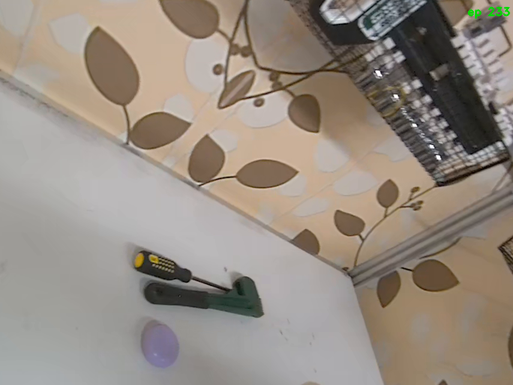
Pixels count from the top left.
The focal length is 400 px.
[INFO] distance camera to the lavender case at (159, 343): 45.7 cm
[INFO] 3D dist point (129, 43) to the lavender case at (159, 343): 37.8 cm
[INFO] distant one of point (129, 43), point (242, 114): Point (242, 114)
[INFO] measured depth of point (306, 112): 69.1 cm
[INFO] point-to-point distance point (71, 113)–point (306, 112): 37.2 cm
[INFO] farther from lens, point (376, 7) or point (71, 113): Point (71, 113)
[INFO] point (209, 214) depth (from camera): 70.8 cm
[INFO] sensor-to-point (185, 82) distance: 61.0 cm
